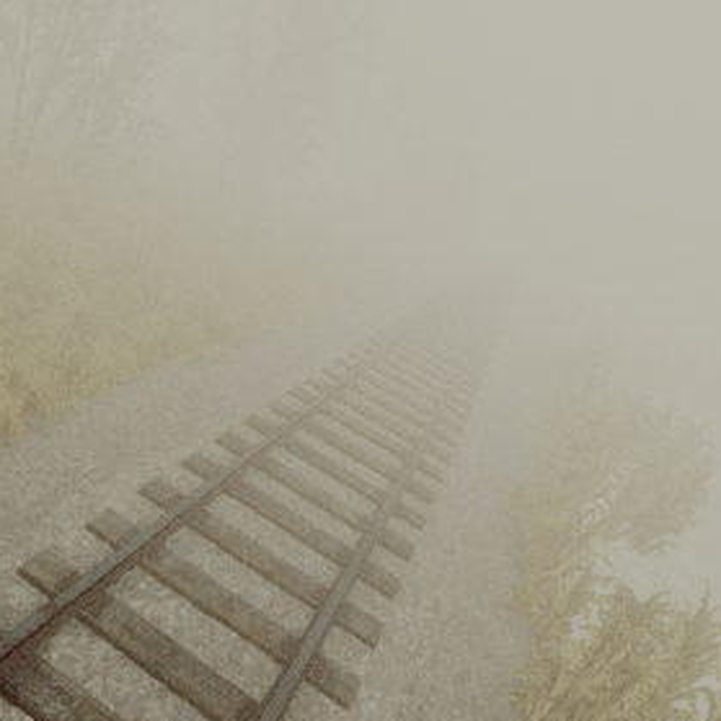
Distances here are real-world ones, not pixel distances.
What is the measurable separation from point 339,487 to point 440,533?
136cm

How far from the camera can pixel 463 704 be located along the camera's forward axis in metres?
7.64

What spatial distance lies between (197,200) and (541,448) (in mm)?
13477

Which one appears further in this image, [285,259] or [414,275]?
[414,275]

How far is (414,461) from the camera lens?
1168 centimetres

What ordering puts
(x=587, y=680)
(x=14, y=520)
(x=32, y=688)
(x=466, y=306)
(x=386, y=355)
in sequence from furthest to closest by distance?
(x=466, y=306) > (x=386, y=355) > (x=587, y=680) > (x=14, y=520) > (x=32, y=688)

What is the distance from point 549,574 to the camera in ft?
34.5

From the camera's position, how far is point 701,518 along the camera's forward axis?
22.3 m

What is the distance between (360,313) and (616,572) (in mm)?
8486

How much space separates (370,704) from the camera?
661cm

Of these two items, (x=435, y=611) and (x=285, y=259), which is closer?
(x=435, y=611)

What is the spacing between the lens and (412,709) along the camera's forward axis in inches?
277

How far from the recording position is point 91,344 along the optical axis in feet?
35.3

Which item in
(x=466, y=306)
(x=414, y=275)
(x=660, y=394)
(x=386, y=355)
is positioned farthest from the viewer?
(x=660, y=394)

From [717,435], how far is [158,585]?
3371 cm

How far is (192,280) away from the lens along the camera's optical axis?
55.2ft

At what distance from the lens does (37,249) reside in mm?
13466

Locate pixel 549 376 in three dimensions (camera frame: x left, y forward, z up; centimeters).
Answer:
(-501, 2498, -42)

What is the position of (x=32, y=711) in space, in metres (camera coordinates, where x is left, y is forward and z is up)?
(1.93, 4.61, -2.08)

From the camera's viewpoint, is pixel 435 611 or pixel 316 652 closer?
pixel 316 652
